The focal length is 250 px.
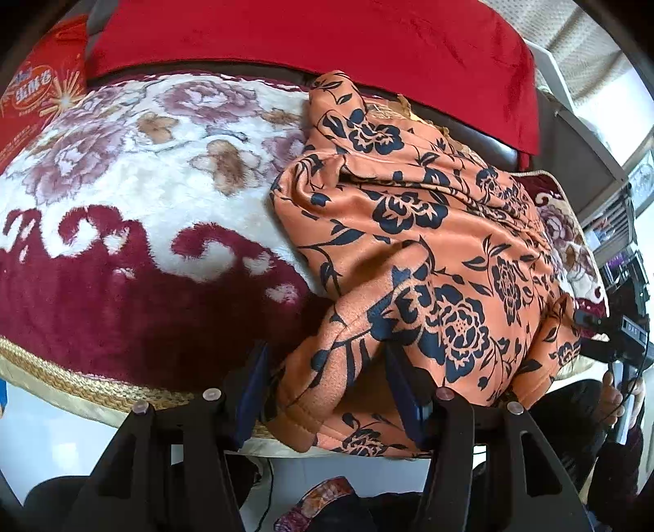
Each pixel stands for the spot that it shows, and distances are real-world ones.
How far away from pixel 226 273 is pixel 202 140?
13.5 cm

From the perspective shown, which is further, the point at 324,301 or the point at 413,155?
the point at 413,155

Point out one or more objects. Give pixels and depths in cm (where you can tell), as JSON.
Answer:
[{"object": "cushion", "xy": [310, 37]}, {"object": "blanket", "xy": [135, 228], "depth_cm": 12.1}]

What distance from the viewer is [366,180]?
180 mm

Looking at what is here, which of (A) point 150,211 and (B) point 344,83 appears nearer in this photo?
(A) point 150,211

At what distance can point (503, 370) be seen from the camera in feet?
0.55

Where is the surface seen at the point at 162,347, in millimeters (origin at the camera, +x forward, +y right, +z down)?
(109, -87, 35)

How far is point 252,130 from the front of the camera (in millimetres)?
212

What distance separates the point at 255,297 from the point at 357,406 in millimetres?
83

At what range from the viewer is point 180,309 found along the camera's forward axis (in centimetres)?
11.9

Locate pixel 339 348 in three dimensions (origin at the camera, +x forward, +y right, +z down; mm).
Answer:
(105, 6, 29)

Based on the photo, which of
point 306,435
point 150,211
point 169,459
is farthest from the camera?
point 150,211

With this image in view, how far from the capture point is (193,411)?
0.210 feet

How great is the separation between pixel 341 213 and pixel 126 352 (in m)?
0.16

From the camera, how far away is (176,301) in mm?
119

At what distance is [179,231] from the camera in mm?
134

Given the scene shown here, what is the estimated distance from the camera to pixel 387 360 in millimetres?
106

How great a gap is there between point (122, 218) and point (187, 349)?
0.313ft
